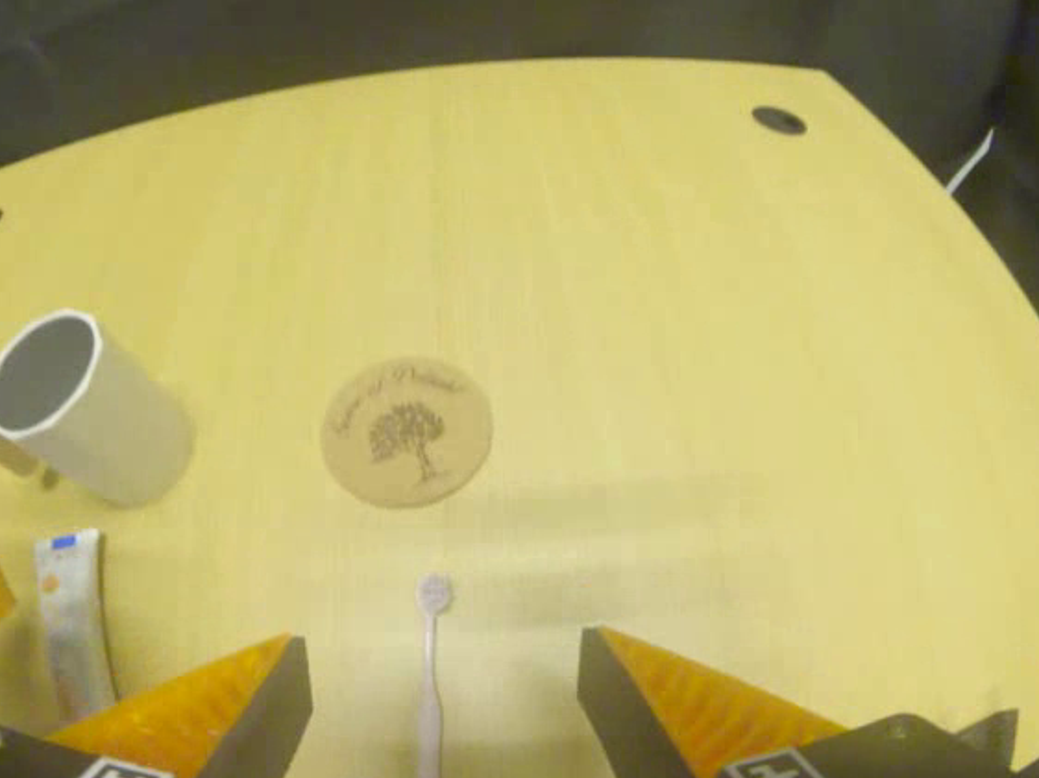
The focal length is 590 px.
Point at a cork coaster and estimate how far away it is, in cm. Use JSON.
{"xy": [407, 427], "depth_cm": 28.6}
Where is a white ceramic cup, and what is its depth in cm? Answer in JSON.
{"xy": [78, 400], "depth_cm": 20.9}
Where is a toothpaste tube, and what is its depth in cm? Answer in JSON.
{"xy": [61, 553], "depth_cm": 25.7}
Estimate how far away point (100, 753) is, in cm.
7.2
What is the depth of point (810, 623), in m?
0.196
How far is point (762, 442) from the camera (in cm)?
25.4
